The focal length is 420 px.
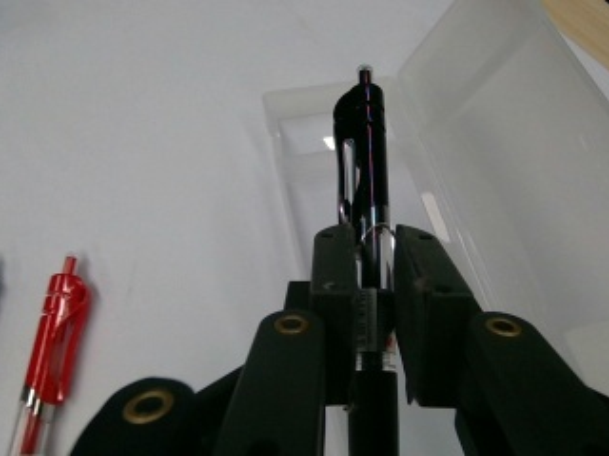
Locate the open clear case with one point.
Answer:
[539, 190]

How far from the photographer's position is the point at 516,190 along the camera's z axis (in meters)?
0.189

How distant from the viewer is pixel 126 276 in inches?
7.38

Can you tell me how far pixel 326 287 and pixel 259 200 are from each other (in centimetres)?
13.5

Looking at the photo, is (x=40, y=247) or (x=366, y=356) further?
(x=40, y=247)

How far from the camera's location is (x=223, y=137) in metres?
0.222

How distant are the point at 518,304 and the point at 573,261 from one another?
0.100 ft

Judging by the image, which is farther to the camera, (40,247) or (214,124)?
(214,124)

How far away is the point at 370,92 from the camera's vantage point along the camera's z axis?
4.35 inches

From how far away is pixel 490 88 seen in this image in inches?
7.31

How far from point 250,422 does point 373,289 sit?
0.151ft

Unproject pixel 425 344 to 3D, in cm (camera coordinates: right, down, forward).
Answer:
(2.1, 2.0, 7.0)

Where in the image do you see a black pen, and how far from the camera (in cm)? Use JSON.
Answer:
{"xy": [362, 156], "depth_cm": 10.4}

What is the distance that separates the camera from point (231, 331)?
0.177m

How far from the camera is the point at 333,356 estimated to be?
0.075m

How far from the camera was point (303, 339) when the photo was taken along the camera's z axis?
0.215 ft

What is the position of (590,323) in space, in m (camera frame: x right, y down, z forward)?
(0.109, 0.037, 0.150)

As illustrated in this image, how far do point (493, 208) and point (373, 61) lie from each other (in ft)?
0.379

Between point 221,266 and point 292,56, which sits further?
point 292,56
